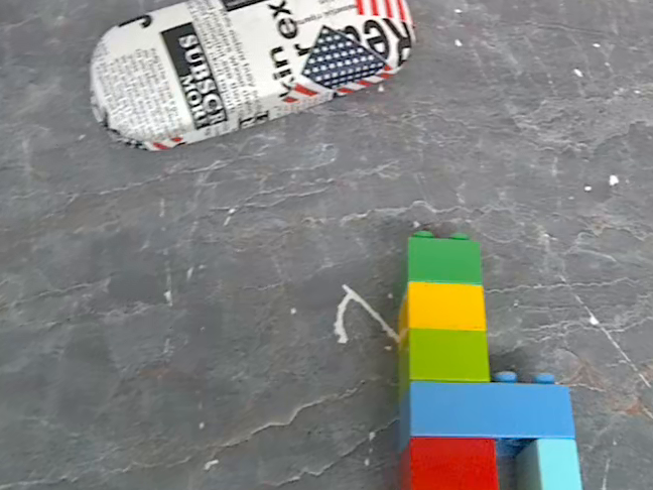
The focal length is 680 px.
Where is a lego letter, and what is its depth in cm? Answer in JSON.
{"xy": [480, 409], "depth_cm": 25.5}
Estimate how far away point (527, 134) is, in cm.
36.7
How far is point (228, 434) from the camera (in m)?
0.27
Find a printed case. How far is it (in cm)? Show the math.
Pixel: (253, 56)
Edge pixels: (91, 100), (409, 9)
Span in pixels = √((409 − 91)² + (100 − 9)²) = 331 px
Actual span ≈ 15.9 cm
Depth = focal length × actual span / span in pixels = 680 × 15.9 / 331 = 32.7 cm
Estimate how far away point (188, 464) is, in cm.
25.8
